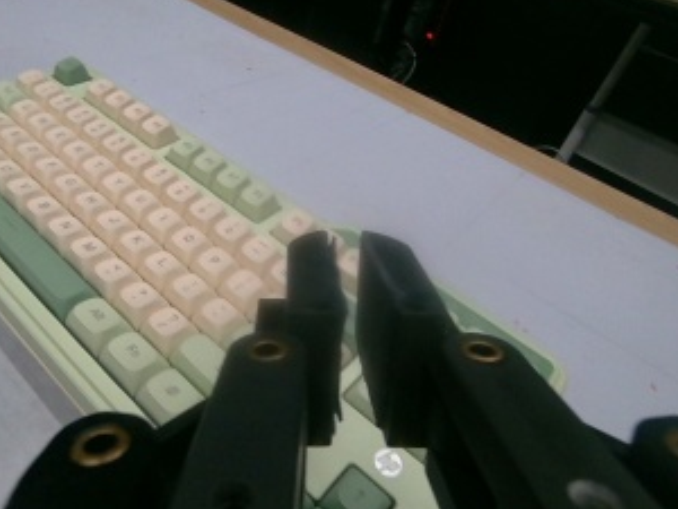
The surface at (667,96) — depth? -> It's 140.2 cm away.
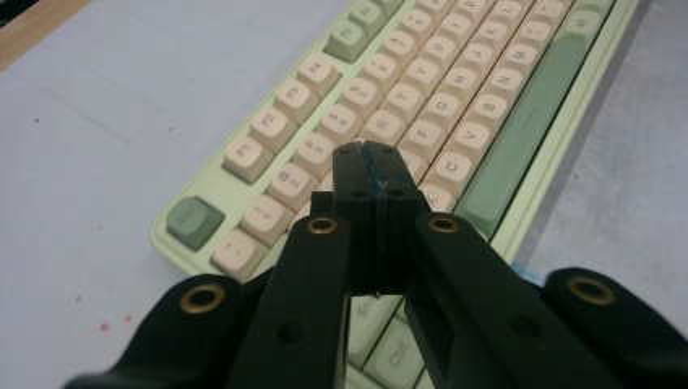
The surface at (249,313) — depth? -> It's 6.4 cm away.
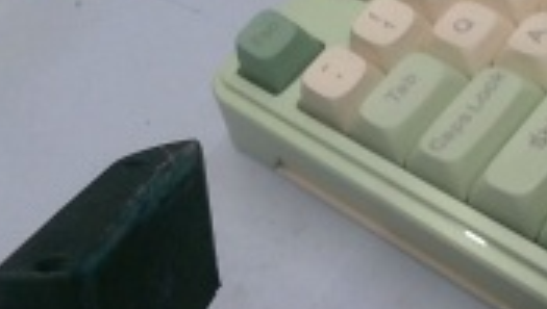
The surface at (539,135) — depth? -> It's 13.6 cm away.
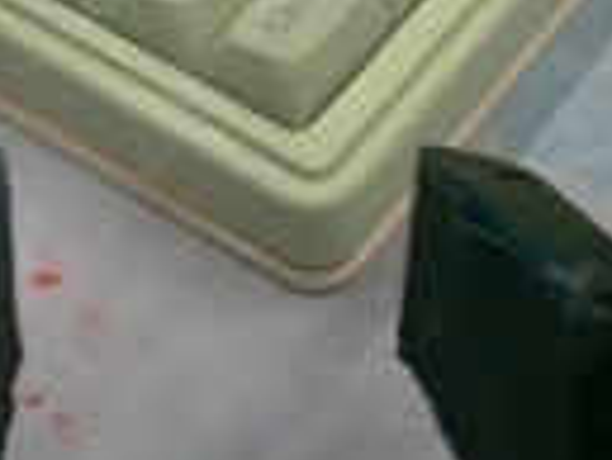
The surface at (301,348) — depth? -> It's 14.8 cm away.
